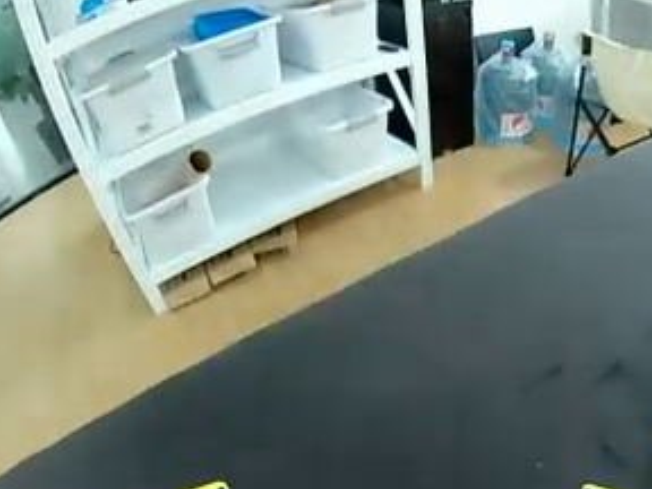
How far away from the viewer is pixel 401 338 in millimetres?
388

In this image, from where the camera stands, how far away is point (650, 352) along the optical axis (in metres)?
0.322

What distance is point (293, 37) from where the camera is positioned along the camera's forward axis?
1.445 m

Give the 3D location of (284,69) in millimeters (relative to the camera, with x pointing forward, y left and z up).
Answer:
(1545, 155, 597)

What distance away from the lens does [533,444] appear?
0.947 ft

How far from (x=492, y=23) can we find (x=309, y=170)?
1.289 metres

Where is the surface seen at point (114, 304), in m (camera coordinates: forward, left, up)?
(1.691, 0.816, -0.200)

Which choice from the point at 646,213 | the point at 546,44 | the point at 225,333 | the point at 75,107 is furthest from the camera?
the point at 546,44

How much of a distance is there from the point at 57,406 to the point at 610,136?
248.0 cm

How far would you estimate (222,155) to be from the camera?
1.895 m

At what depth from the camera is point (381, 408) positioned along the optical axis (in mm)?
339

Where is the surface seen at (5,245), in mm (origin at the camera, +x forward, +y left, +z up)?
(2328, 1876, 74)

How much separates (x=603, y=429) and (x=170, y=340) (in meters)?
1.410

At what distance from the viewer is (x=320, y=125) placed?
1.655 metres

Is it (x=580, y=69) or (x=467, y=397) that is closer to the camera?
(x=467, y=397)

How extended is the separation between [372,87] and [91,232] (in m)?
1.464

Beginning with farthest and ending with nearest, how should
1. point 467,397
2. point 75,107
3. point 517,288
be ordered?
point 75,107 > point 517,288 > point 467,397

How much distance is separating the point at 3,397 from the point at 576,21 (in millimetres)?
3299

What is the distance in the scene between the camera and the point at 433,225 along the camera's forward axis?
5.523ft

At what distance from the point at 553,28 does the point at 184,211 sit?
2.155 m

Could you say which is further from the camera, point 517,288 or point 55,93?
point 55,93

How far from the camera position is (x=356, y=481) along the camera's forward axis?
0.977ft

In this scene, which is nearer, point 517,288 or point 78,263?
point 517,288
